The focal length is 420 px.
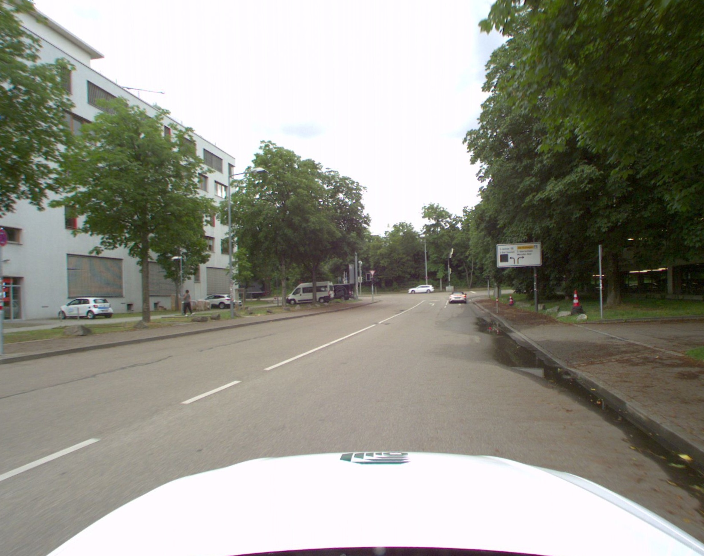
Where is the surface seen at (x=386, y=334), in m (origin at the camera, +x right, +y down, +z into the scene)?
(1.27, 2.06, 15.01)

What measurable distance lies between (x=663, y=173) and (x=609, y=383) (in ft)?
14.3

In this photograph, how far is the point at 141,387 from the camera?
685cm

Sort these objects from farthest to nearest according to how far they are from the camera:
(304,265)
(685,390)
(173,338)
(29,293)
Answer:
(304,265), (29,293), (173,338), (685,390)

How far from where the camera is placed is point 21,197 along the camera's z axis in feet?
43.1

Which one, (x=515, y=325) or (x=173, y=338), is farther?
(x=515, y=325)

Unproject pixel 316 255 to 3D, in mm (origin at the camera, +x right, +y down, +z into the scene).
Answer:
(-3334, -2075, 40011)

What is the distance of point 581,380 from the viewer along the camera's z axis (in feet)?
23.0

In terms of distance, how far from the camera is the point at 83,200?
18.2 metres

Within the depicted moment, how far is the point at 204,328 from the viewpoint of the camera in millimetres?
16814

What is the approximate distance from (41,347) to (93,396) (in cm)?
666

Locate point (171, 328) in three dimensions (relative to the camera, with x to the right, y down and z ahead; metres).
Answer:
(-7.41, 2.08, 17.42)

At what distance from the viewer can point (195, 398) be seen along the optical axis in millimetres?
6069

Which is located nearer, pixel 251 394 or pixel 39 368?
pixel 251 394

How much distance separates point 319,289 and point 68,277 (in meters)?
23.1

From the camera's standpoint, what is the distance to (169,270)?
39.4m

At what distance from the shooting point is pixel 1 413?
17.7 ft

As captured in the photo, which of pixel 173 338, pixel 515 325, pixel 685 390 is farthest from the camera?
pixel 515 325

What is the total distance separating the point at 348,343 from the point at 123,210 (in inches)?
443

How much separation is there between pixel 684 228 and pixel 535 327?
673 centimetres

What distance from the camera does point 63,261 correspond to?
3301 cm

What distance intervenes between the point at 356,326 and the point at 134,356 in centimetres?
1022

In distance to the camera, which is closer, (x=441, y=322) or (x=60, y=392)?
(x=60, y=392)
